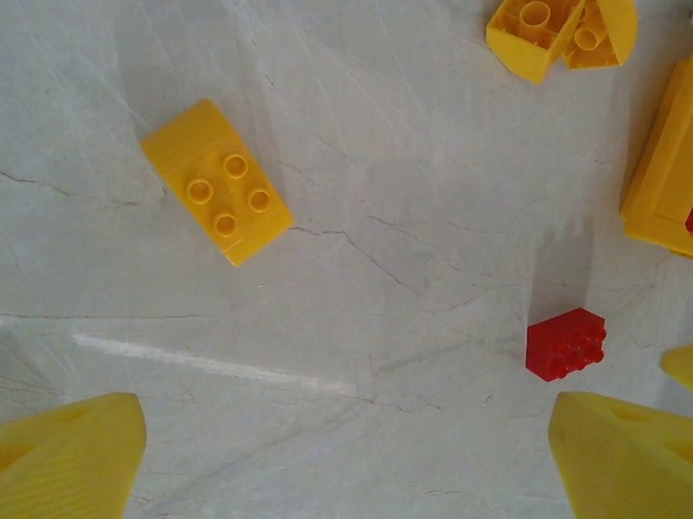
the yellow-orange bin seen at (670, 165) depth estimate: 25 cm
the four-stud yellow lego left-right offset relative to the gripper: 5 cm left
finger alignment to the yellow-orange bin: 18 cm right and 0 cm up
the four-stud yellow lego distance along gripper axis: 9 cm
